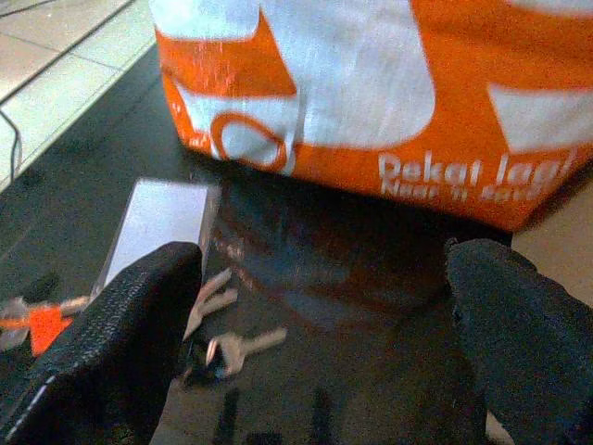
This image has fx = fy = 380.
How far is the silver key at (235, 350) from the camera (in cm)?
21.2
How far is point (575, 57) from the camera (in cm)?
15.0
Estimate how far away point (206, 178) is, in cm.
27.9
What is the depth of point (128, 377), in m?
0.063
